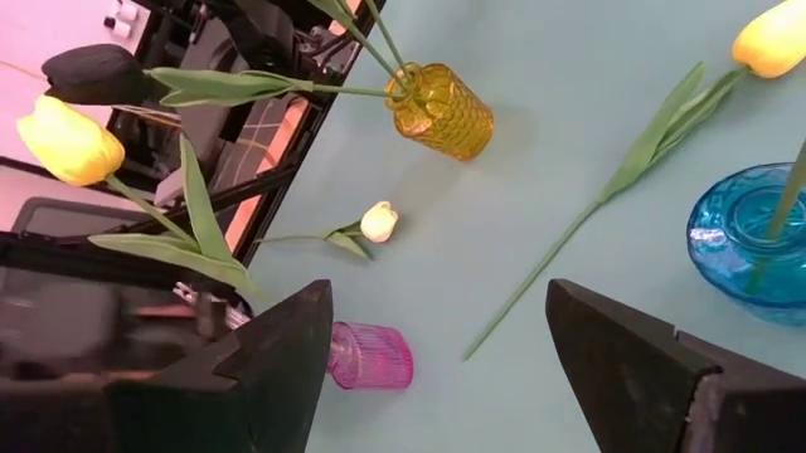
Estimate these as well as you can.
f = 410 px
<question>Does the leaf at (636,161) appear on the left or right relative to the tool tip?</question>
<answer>I'd say right.</answer>
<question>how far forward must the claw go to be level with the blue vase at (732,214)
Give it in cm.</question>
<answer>Something like 5.7 cm.</answer>
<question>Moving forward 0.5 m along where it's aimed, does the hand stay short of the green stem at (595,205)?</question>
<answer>Nope</answer>
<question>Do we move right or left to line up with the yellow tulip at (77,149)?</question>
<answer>For the yellow tulip at (77,149), it's left.</answer>
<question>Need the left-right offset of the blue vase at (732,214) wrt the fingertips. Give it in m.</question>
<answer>Something like 0.117 m to the right.</answer>
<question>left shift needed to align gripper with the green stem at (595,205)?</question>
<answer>Nope</answer>
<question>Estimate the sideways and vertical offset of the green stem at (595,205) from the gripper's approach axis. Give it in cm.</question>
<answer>Shift 12.9 cm to the right and 3.9 cm down.</answer>
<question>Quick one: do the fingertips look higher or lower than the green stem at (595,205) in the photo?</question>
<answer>In the photo, the fingertips appear lower than the green stem at (595,205).</answer>
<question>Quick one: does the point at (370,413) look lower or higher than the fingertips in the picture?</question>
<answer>In the picture, the point at (370,413) appears lower than the fingertips.</answer>
